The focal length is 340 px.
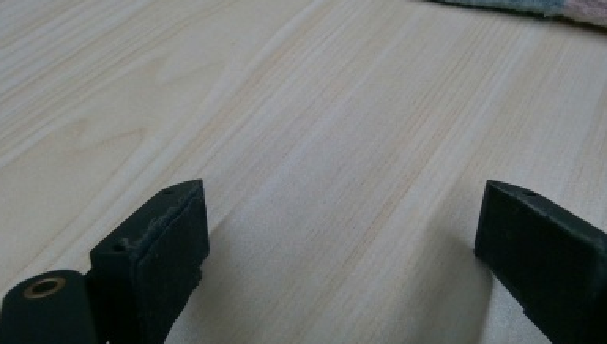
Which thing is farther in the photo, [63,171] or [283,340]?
[63,171]

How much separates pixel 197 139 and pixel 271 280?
2.23 inches

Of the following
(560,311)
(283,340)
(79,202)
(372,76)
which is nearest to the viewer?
(560,311)

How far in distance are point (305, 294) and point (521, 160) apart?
87mm

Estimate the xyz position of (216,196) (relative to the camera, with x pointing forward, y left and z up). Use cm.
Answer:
(11.2, 2.8, -0.8)

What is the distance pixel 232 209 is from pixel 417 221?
5.8cm

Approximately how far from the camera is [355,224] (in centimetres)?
10.6

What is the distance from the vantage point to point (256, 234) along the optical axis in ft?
0.34

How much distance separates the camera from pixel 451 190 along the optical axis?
111 millimetres

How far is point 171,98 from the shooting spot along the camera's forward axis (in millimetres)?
132

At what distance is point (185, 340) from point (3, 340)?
4.9 cm

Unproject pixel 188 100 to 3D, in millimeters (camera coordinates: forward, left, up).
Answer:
(132, 44, 27)

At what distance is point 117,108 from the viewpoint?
0.13m

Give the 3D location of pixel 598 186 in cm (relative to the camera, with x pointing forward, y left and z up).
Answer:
(11.0, -9.8, -0.5)

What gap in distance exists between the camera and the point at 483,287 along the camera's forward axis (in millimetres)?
96

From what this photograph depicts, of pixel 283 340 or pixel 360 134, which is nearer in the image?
pixel 283 340

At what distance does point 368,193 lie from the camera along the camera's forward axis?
11.1 centimetres

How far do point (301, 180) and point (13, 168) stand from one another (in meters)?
0.10

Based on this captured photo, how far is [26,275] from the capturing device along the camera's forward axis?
101 mm

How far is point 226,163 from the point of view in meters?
0.12

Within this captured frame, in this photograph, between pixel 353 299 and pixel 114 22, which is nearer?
pixel 353 299

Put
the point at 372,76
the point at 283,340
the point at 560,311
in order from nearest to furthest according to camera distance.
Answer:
the point at 560,311 → the point at 283,340 → the point at 372,76

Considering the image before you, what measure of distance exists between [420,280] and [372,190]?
1.22 inches
